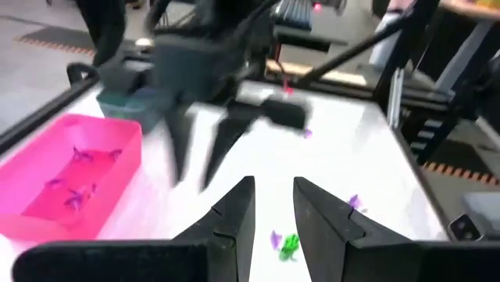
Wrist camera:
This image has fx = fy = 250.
Say whether the pink bin at (x=66, y=176) is left of the gripper. yes
How far must I push the gripper forward so the fingertips line up with the pink bin at (x=66, y=176), in m? No need to be exact. Just the number. 0.24
